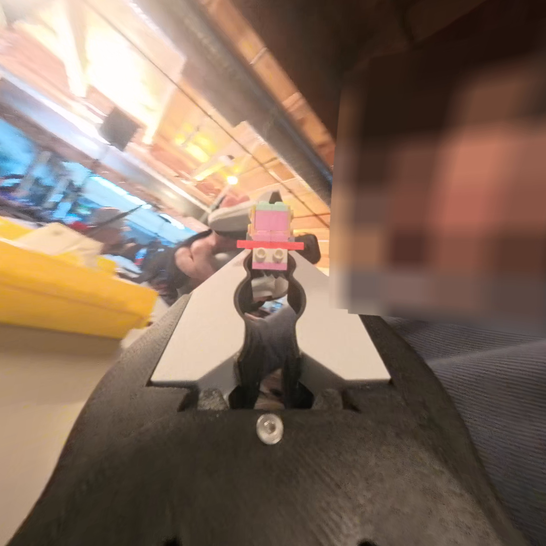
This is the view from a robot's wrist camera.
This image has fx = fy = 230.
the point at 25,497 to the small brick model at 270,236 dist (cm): 20.0
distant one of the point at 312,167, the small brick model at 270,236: point at 312,167
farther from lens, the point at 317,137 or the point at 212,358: point at 317,137
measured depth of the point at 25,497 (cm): 12.8
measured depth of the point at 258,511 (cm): 4.0
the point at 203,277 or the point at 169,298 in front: point at 203,277
